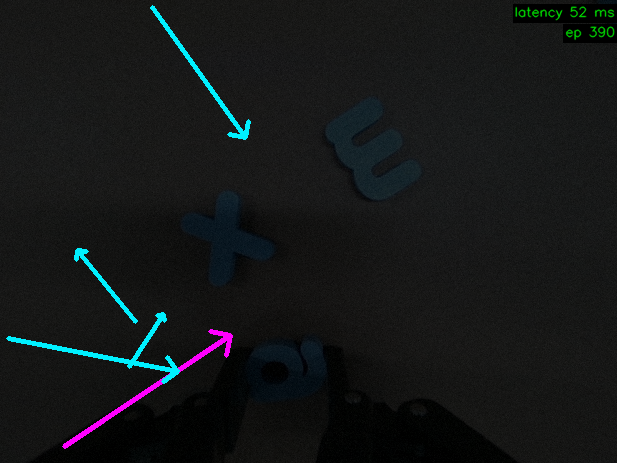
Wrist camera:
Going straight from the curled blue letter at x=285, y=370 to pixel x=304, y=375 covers 0.4 inches.
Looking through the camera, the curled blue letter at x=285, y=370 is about 6.0 inches away.
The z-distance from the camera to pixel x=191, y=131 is 5.8 inches.
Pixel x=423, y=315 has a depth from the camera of 6.0 inches.
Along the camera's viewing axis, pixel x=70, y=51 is 5.8 inches out.
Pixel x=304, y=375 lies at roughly 5.8 inches from the camera.
